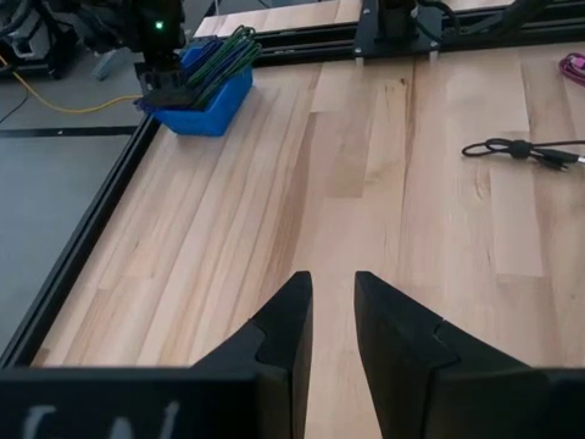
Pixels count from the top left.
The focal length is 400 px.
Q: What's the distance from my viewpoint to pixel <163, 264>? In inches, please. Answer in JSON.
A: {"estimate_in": 18.8}
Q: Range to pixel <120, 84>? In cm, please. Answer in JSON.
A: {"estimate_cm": 245.1}
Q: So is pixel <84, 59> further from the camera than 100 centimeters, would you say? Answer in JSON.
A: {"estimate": true}
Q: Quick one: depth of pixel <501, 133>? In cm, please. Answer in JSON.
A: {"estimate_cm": 46.3}
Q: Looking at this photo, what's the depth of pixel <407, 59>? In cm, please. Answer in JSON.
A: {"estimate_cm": 58.4}
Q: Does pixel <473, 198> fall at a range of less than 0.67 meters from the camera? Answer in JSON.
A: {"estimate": true}
